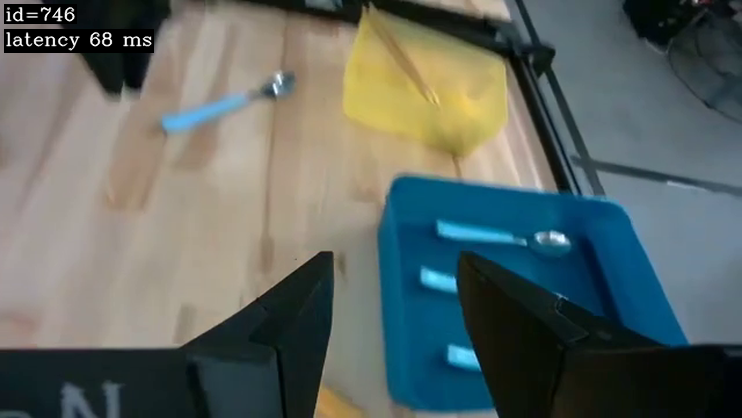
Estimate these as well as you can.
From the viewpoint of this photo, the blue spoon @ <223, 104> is 0.403 m away.
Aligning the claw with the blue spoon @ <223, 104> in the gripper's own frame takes 0.168 m left and 0.015 m up.
